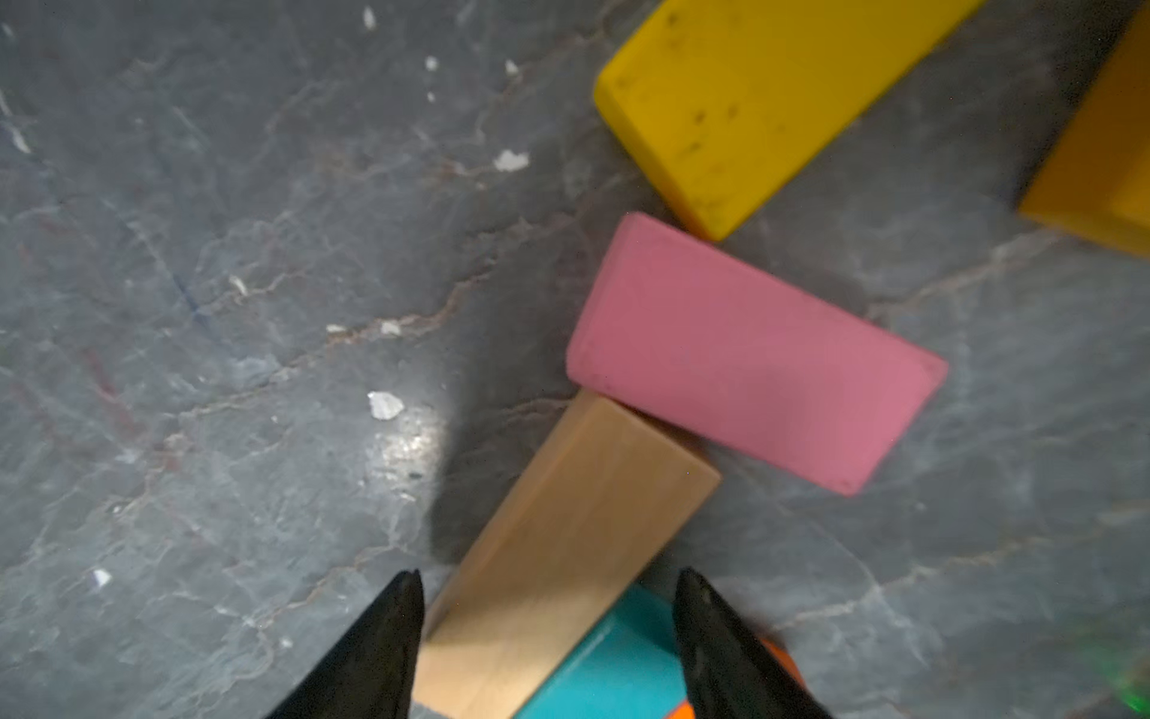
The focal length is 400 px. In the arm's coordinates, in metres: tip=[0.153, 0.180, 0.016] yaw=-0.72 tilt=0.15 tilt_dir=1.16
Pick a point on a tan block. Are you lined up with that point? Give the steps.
Tan block: pixel (560, 535)
Going straight down, the gripper lands at: (559, 590)
Offset right in the picture ≈ 0.000 m
Offset up in the picture ≈ 0.020 m
Picture right, in the arm's axes = (cos(yaw), sin(yaw)) = (cos(-0.72), sin(-0.72)) = (0.752, -0.659)
Picture up, in the arm's axes = (-sin(yaw), cos(yaw)) = (0.659, 0.752)
Move = offset right · picture right + offset up · picture up = 0.000 · (0.752, -0.659) + 0.020 · (0.659, 0.752) = (0.013, 0.015) m
Goal = tip + move = (0.153, 0.180) + (0.013, 0.015) = (0.166, 0.195) m
Distance to move = √(0.013² + 0.015²) = 0.01985 m
Lined up (within 0.02 m)? 0.01985 < 0.02, so yes
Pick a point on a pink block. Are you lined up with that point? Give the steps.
Pink block: pixel (753, 355)
Going straight down, the gripper lands at: (559, 590)
Offset right in the picture ≈ 0.033 m
Offset up in the picture ≈ 0.057 m
Picture right, in the arm's axes = (cos(yaw), sin(yaw)) = (cos(-0.72), sin(-0.72)) = (0.752, -0.659)
Picture up, in the arm's axes = (-sin(yaw), cos(yaw)) = (0.659, 0.752)
Move = offset right · picture right + offset up · picture up = 0.033 · (0.752, -0.659) + 0.057 · (0.659, 0.752) = (0.062, 0.021) m
Goal = tip + move = (0.153, 0.180) + (0.062, 0.021) = (0.215, 0.201) m
Distance to move = √(0.062² + 0.021²) = 0.065 m
Lined up (within 0.02 m)? 0.065 ≥ 0.02, so no
